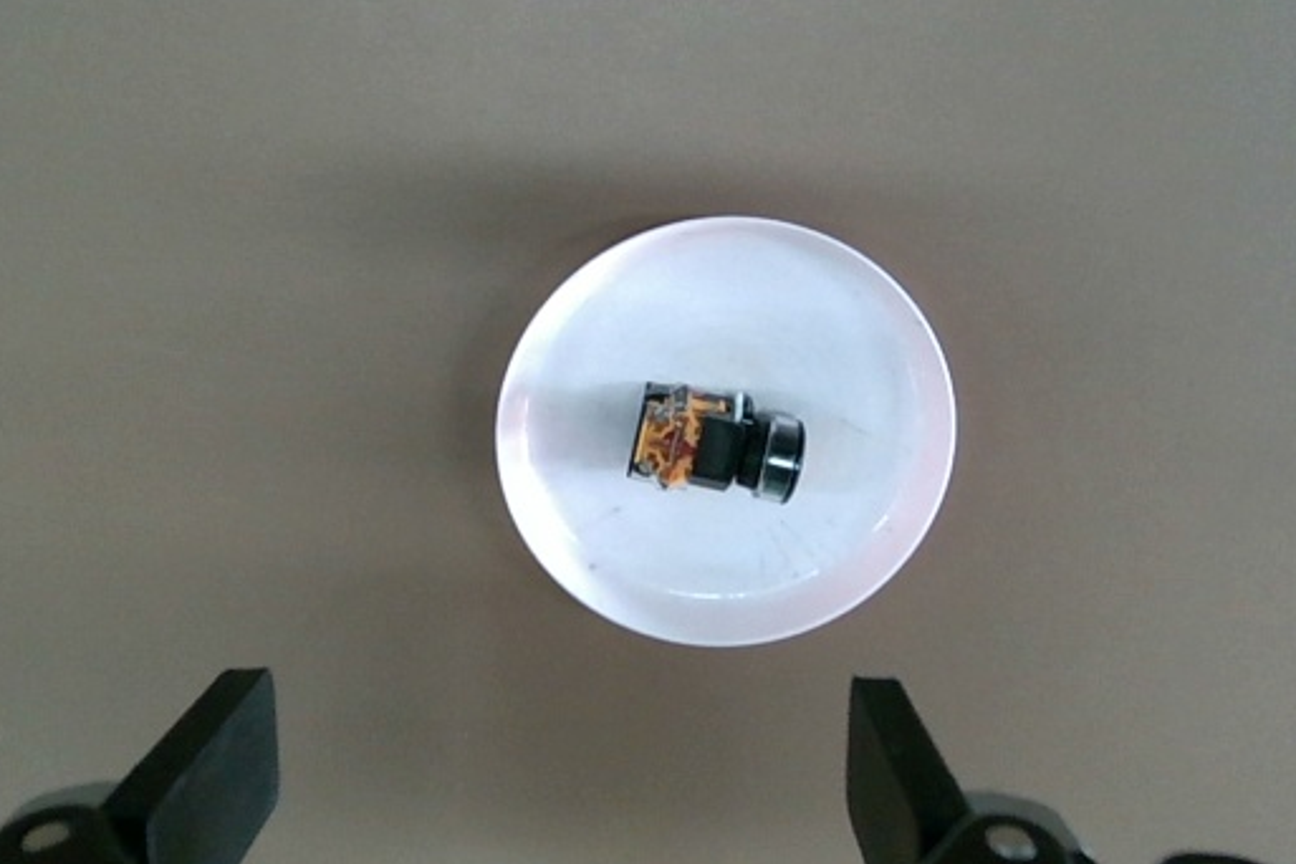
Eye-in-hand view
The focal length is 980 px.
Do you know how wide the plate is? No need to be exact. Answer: 0.18 m
